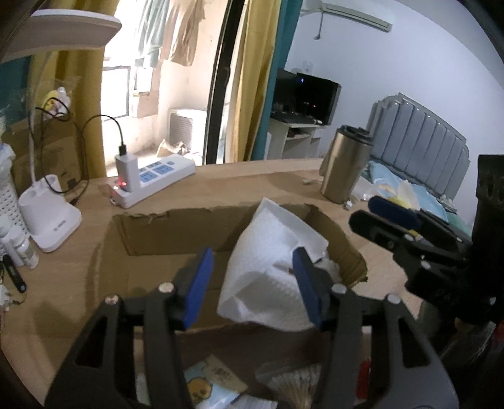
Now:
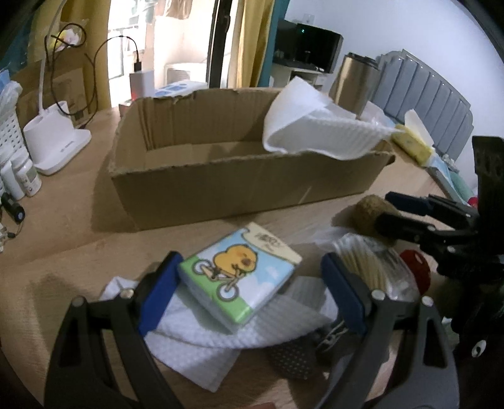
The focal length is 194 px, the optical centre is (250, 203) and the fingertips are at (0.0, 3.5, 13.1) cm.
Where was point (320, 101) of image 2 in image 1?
[286, 243]
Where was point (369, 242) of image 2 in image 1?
[306, 378]
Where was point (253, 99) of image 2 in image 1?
[226, 215]
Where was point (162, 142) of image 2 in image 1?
[142, 251]
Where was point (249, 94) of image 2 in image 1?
[222, 211]
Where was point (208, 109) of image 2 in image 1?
[183, 225]
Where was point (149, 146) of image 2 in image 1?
[131, 253]
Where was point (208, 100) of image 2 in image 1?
[181, 217]
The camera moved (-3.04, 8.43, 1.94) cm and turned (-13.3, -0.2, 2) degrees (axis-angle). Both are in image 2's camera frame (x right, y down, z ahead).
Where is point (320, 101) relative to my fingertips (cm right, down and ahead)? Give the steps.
In image 1: (286, 243)
Lens distortion: too large to triangulate
Depth by eye ~ 14.2 cm
Right of the camera ~ 6.0 cm
Down from the camera ~ -8.8 cm
From the fingertips = (right, down, depth) - fingertips = (6.0, -8.8, 14.2) - (0.0, 3.5, 13.1) = (6.0, -12.3, 1.1) cm
Between the fingers? no
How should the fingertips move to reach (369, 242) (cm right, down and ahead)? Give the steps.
In image 1: (306, 378)
Lens distortion: noticeable, but triangulation still works here
Corrected for the turn = (306, 378) rotated by (13.3, 0.2, -2) degrees = (303, 308)
Disparity in x = 303 - 369 = -66 px
Pixels from centre = 303 - 250 = 53 px
Depth = (focal length * move right - pixels from centre * move ahead) / disparity = (194 * (-3.04) - 53 * 1.94) / (-66) = (-589.76 - 102.82) / (-66) = -692.58 / (-66) = 10.5 cm
Right of the camera ~ 7.6 cm
Down from the camera ~ 2.5 cm
From the fingertips = (right, down, depth) - fingertips = (7.6, 2.5, 10.5) - (0.0, 3.5, 13.1) = (7.6, -1.0, -2.6) cm
Between the fingers? no
